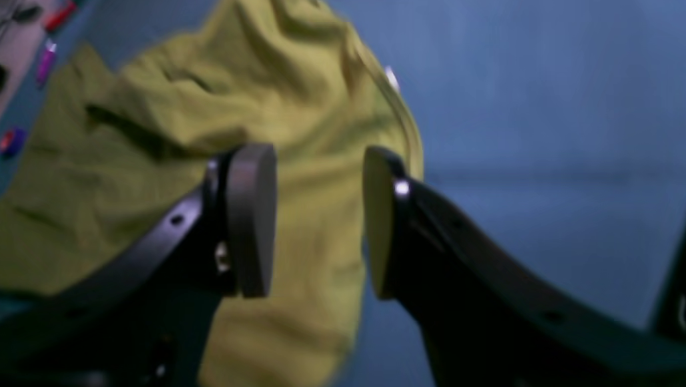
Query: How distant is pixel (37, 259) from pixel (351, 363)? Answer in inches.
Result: 14 in
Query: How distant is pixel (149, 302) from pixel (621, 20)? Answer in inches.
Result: 11 in
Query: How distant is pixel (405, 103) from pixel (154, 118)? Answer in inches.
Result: 9 in
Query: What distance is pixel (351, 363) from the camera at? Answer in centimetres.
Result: 23 cm
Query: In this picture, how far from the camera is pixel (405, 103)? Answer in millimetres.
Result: 264 mm
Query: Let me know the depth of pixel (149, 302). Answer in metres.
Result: 0.06 m
